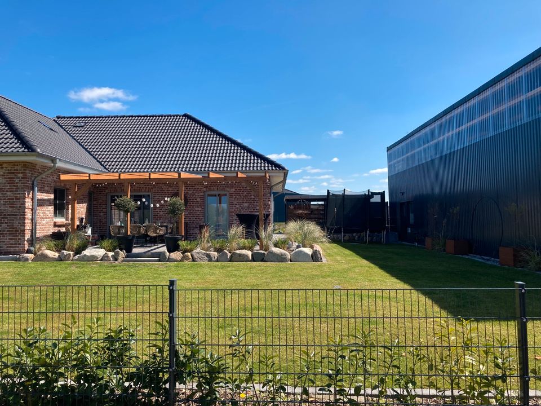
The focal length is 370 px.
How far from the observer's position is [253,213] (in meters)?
13.3

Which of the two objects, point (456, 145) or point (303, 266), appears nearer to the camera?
point (303, 266)

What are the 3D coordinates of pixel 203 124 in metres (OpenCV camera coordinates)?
(-3.27, -3.85, 18.12)

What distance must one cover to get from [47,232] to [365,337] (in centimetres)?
1211

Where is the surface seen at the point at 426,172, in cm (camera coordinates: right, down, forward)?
(725, -140, 1716)

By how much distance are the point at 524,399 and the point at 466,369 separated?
37 cm

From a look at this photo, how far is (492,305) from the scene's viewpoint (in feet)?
17.9

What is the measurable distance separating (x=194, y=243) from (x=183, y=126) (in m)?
9.06

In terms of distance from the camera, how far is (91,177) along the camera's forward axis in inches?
471

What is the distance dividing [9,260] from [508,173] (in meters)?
14.7

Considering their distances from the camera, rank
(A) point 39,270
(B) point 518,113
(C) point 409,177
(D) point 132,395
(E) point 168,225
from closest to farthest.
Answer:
1. (D) point 132,395
2. (A) point 39,270
3. (B) point 518,113
4. (E) point 168,225
5. (C) point 409,177

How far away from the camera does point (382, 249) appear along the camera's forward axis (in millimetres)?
15188

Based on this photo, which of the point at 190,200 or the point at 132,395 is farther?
the point at 190,200

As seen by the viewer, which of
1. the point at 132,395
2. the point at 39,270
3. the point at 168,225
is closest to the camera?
the point at 132,395

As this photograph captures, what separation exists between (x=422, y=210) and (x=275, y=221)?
67.2ft

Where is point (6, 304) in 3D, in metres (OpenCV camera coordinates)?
(-4.01, 1.54, 5.62)

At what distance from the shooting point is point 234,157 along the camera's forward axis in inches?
600

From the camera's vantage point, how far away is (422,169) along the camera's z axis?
17.7 meters

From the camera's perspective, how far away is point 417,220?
59.5ft

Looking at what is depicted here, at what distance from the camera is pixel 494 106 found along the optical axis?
462 inches

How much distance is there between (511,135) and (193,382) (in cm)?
1153

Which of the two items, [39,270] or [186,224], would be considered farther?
[186,224]

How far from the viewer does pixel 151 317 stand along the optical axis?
506 cm
